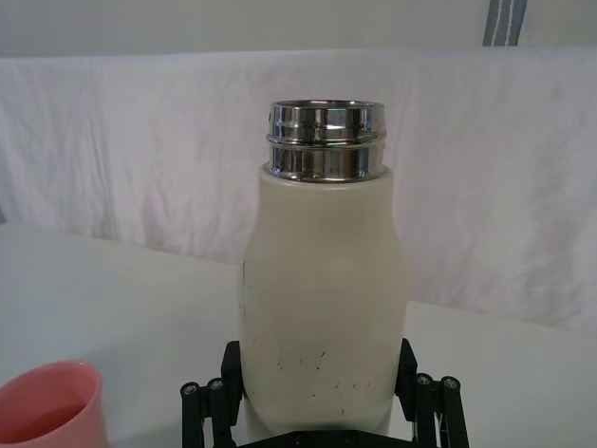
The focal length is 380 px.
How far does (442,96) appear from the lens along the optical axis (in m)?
0.453

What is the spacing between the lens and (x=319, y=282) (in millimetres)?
118

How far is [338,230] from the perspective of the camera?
115 millimetres

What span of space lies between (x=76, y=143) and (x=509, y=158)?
733 millimetres

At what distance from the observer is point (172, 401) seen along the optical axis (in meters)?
0.338

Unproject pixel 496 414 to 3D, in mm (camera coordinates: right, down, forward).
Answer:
(174, 167, 320)

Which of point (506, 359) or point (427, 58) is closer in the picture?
point (506, 359)

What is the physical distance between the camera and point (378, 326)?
0.419 ft

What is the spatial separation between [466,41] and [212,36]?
1.589 feet

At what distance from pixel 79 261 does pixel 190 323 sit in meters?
0.282

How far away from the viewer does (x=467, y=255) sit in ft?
1.653

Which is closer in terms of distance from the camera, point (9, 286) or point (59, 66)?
point (9, 286)

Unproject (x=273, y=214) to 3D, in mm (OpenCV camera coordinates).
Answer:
(-8, -3, 120)

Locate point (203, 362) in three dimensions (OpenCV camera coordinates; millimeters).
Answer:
(-99, 145, 388)

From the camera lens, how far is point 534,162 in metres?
0.440

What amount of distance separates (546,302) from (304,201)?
512 mm

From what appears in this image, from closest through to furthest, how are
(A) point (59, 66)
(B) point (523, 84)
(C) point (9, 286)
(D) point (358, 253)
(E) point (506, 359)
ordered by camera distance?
(D) point (358, 253) < (E) point (506, 359) < (B) point (523, 84) < (C) point (9, 286) < (A) point (59, 66)

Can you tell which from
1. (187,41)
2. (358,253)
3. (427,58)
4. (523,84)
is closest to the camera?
(358,253)

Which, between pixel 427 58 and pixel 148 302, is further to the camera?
pixel 148 302

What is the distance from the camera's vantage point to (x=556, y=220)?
1.484 feet

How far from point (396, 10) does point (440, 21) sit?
0.077m

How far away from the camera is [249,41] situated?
744 mm

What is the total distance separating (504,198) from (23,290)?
65.9cm
